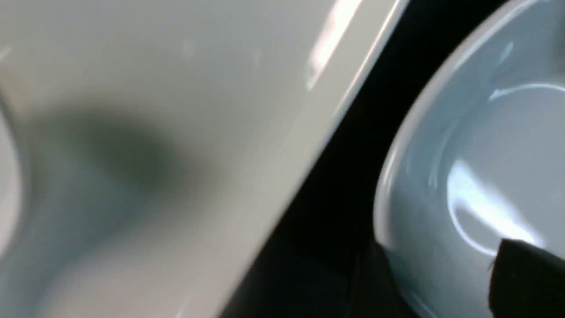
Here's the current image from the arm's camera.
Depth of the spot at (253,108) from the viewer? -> 13.1 centimetres
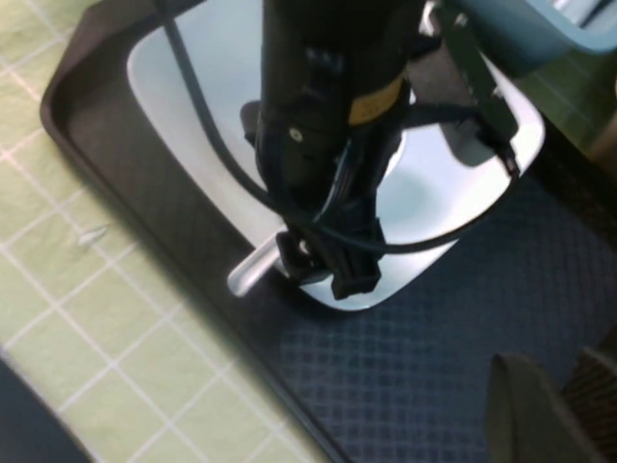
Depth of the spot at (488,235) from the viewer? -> 42.5 centimetres
